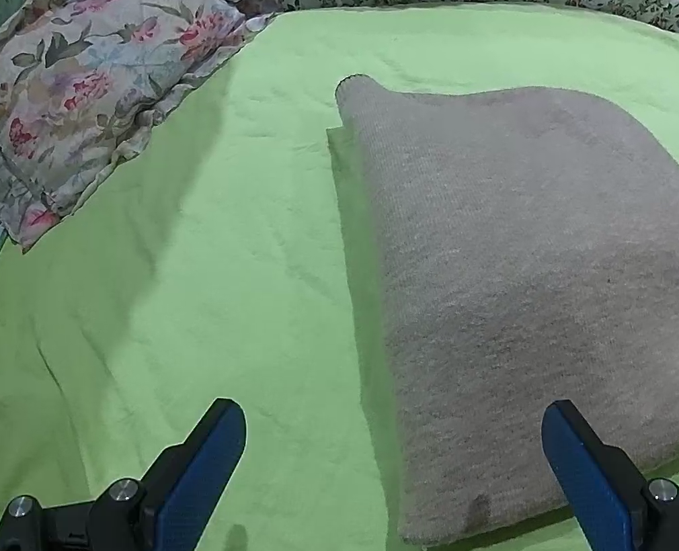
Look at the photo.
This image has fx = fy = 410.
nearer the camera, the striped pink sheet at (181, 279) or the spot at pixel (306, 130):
No striped pink sheet visible.
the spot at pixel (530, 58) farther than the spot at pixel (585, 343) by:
216 mm.
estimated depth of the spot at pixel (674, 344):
149 mm.
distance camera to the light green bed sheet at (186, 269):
299 mm.
